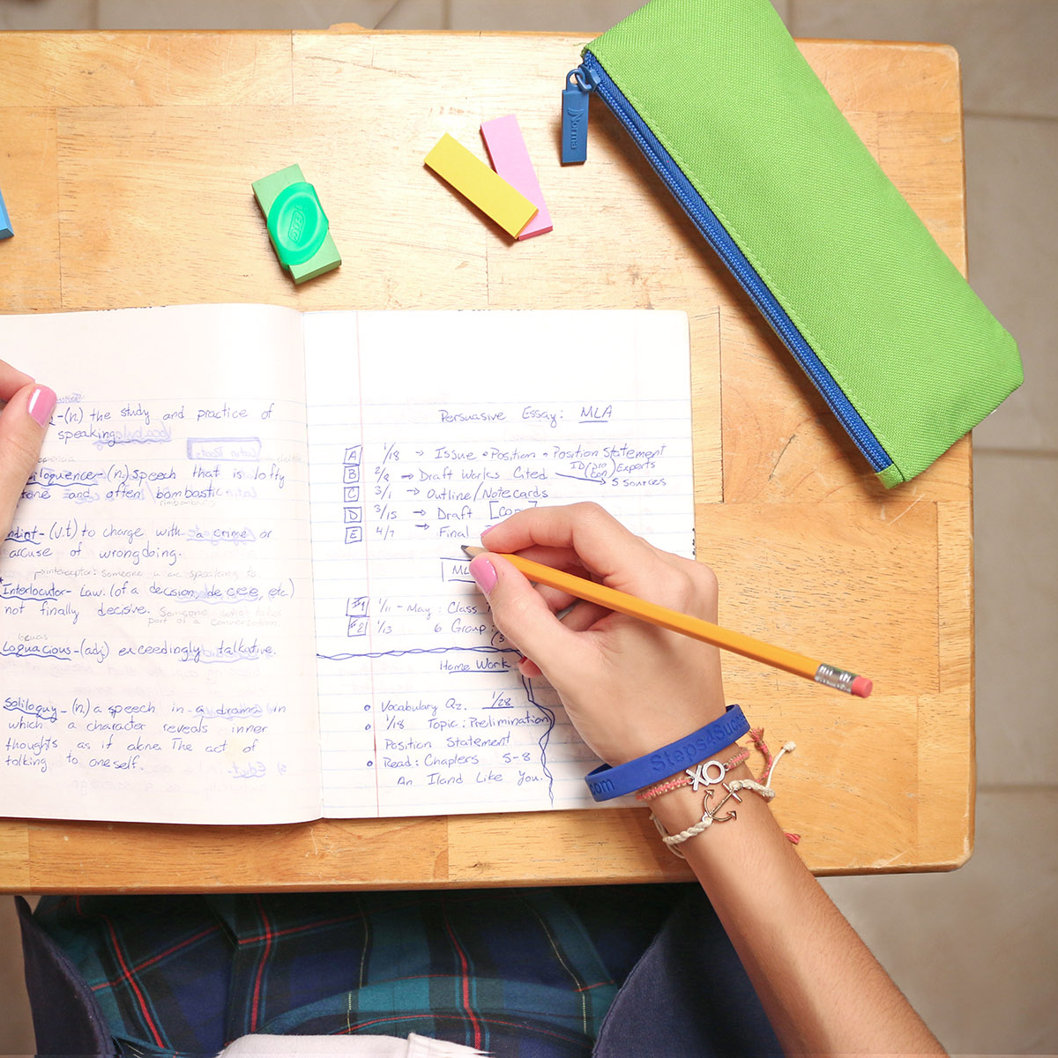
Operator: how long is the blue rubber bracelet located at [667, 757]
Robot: 0.076 m.
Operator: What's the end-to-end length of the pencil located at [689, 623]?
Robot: 0.183 m.
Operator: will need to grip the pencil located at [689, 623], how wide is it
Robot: 0.007 m.
